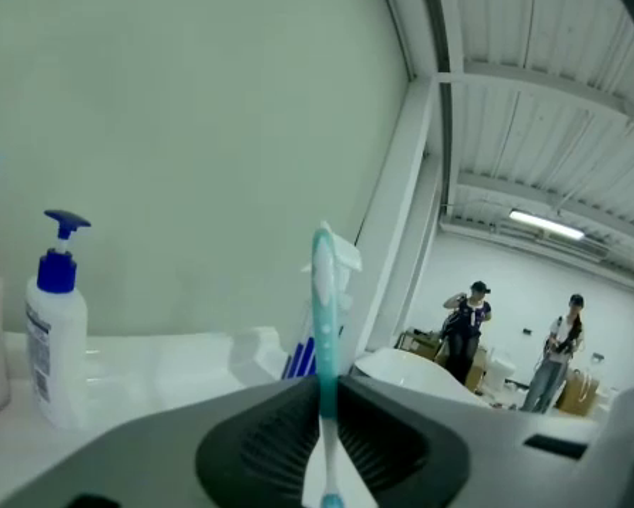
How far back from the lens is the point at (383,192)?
1.25 meters
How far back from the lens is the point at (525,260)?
3.01 meters
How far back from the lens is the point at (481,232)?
3.35 meters
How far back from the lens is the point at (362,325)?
1.13 meters
